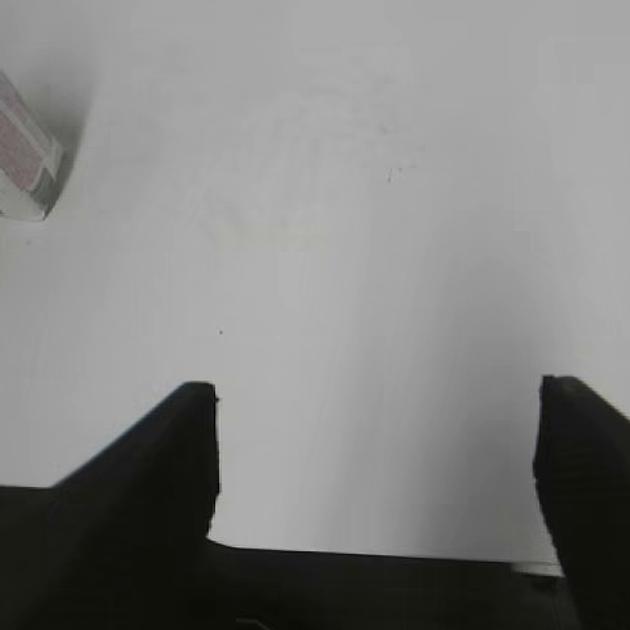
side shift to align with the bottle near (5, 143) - Left by 0.20 m
